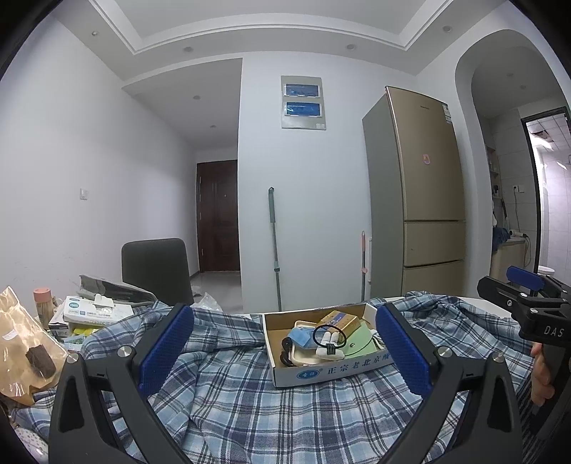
the gold fridge at <417, 199> depth (cm): 103
range the gold fridge at <417, 199> to the dark chair at <153, 271> (cm): 141
the mop handle at <274, 246> distance from lens (cm): 149
depth difference (the dark chair at <153, 271> farther than point <173, 390>) (cm): 71
distance from camera to the blue plaid shirt at <250, 399> (cm): 23
farther from lens, point <444, 305> or point <405, 72>: point <405, 72>
